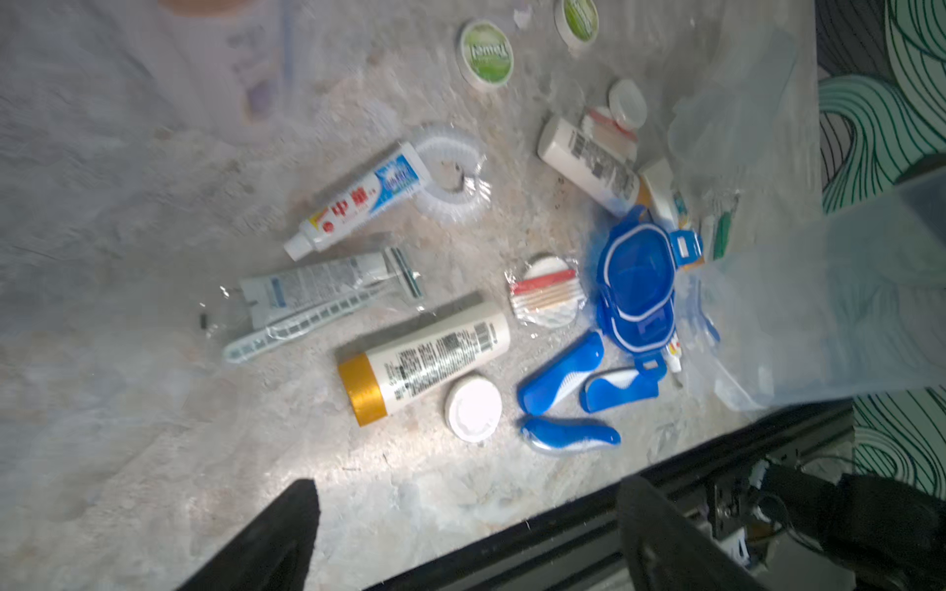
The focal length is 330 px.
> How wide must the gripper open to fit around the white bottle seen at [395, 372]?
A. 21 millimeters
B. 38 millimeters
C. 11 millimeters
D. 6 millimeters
B
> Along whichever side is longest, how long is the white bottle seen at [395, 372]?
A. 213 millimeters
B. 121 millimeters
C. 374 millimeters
B
